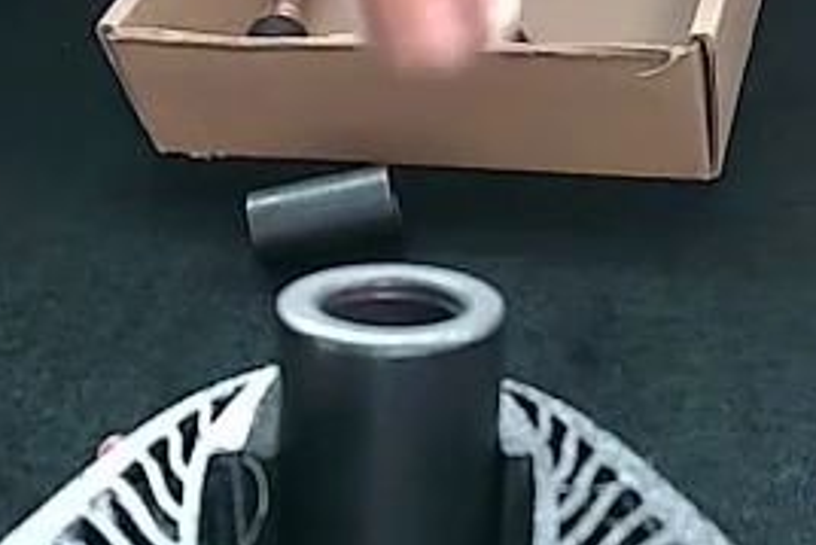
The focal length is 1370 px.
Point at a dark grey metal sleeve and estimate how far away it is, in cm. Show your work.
Position in the image: (388, 348)
Opposite edges: (275, 496), (497, 499)
Span in pixels = sqrt((497 - 275)^2 + (499 - 496)^2) = 222 px
True span: about 1.9 cm
Depth = focal length * true span / span in pixels = 1370 * 1.9 / 222 = 11.7 cm
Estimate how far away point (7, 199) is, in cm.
37.6
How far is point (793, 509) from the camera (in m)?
0.251
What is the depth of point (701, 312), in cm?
29.1
